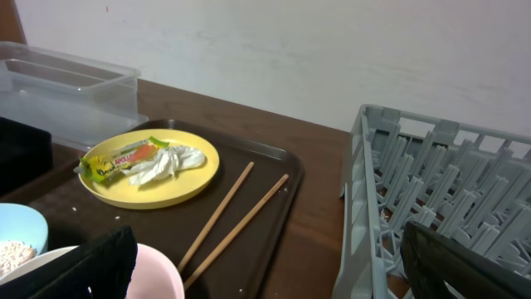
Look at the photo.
The left/right displacement of the dark brown tray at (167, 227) relative to the tool tip is 0.110 m left.
In this image, the pink bowl at (155, 279) sits on the gripper's left.
Counting only the direction the gripper points, the light blue bowl at (22, 223) is ahead of the jaw tips by 0.122 m.
Depth-wise, along the approach, the dark brown tray lies in front of the fingers by 0.168 m.
With the gripper as reference, the light blue bowl at (22, 223) sits to the left.
For the jaws to point directly at the pink bowl at (155, 279), the camera frame direction is down.
Projected onto the approach axis, the distance from the fingertips to the pink bowl at (155, 279) comes to 0.075 m.
